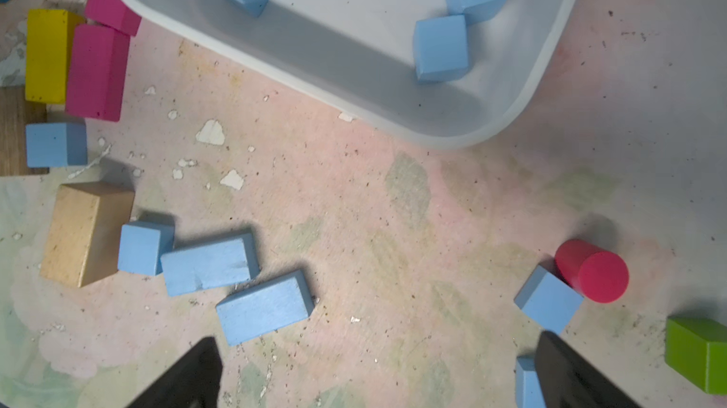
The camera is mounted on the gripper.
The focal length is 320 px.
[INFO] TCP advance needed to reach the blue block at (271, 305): 3.7 inches
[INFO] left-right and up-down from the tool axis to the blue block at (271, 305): left: 2.7 inches, down: 3.6 inches
